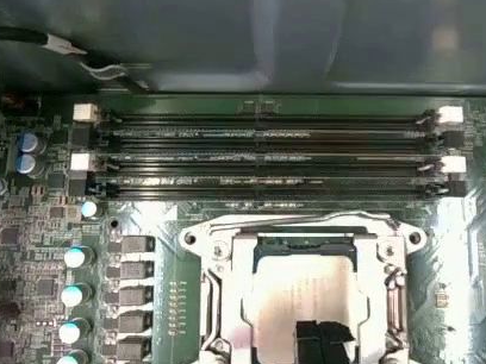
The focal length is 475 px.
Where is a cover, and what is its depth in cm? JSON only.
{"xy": [223, 288], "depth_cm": 18.9}
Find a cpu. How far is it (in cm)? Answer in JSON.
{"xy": [292, 293], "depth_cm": 18.7}
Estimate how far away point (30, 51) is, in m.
0.166
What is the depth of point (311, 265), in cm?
18.9
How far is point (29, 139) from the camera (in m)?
0.193
